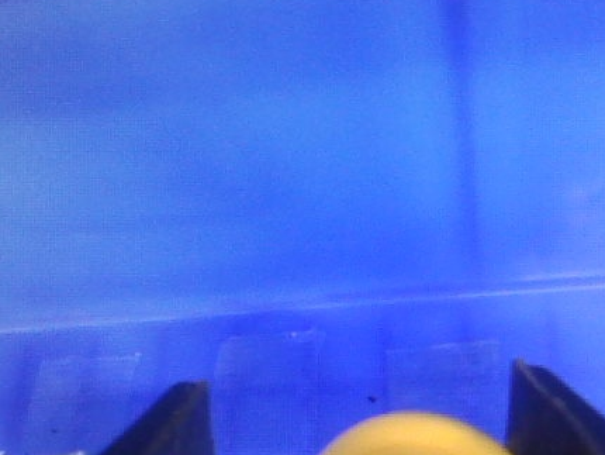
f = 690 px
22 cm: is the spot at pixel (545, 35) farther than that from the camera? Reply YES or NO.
NO.
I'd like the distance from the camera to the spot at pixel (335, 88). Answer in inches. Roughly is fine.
Around 5 in.
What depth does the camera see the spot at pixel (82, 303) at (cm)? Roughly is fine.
Around 20 cm.
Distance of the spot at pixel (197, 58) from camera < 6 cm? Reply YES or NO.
NO.
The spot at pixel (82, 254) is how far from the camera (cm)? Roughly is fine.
Around 18 cm.
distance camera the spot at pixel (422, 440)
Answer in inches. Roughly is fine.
Around 4 in.
